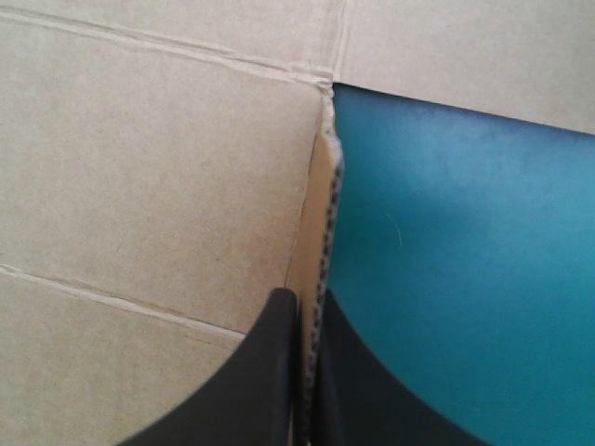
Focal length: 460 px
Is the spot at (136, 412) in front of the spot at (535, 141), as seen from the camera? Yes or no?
no

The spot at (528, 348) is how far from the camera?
172 mm

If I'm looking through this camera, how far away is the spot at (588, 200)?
157 mm

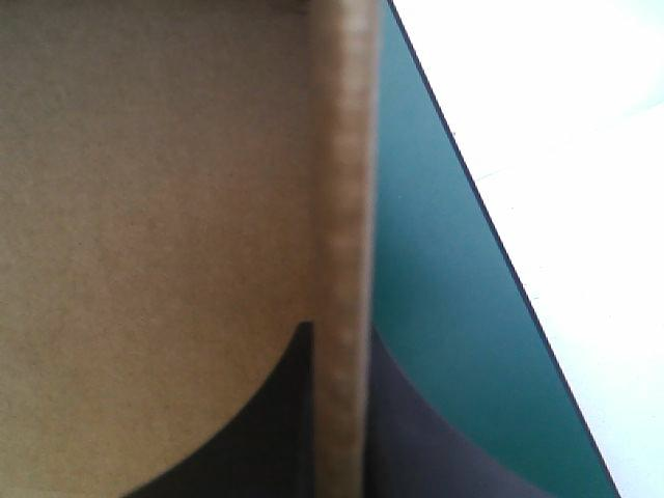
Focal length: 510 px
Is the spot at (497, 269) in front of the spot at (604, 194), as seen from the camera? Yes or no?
yes

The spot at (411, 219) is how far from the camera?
252 mm

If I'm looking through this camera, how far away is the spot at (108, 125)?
182 mm

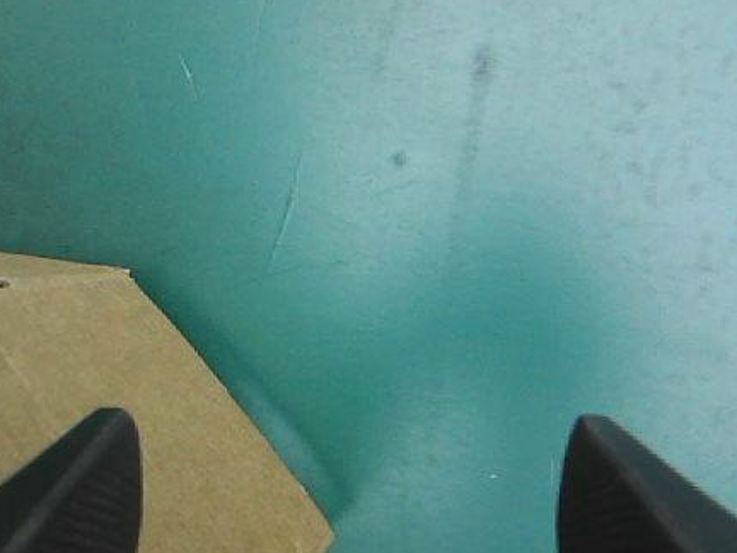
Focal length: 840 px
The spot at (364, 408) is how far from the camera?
267 mm

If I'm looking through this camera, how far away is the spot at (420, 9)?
254 mm

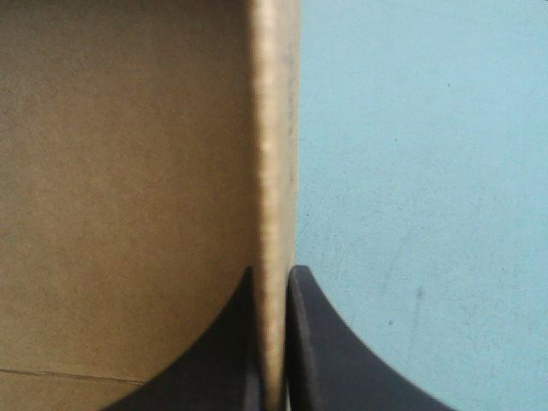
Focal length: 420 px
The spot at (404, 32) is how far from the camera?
455 mm

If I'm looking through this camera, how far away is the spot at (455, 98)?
436 mm

